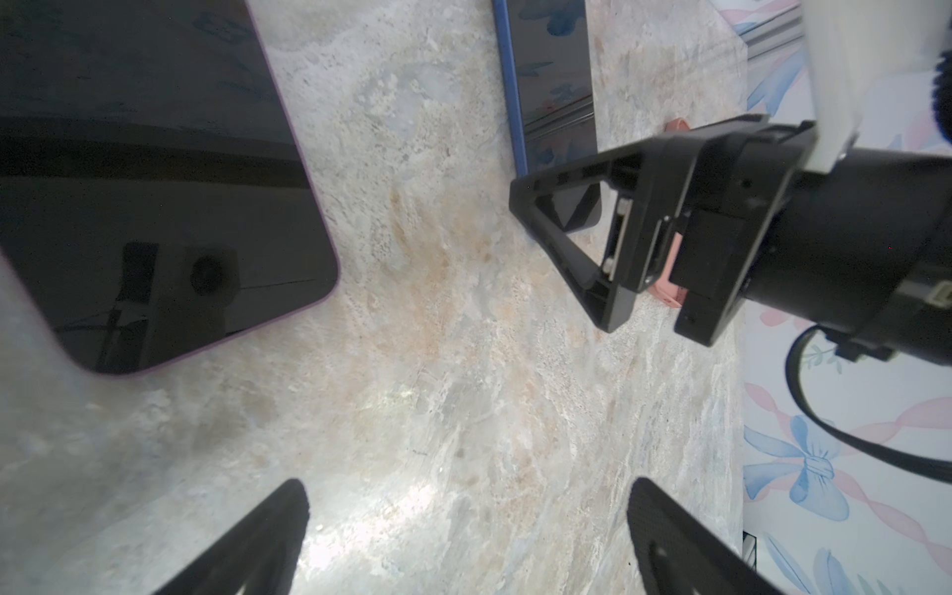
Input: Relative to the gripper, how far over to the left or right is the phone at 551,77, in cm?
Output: 4.9 centimetres right
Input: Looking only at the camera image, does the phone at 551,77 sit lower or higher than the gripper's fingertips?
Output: higher
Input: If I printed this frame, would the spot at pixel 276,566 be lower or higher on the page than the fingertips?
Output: lower
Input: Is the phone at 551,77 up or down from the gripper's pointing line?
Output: up
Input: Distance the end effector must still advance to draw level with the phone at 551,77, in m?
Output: approximately 0.157 metres
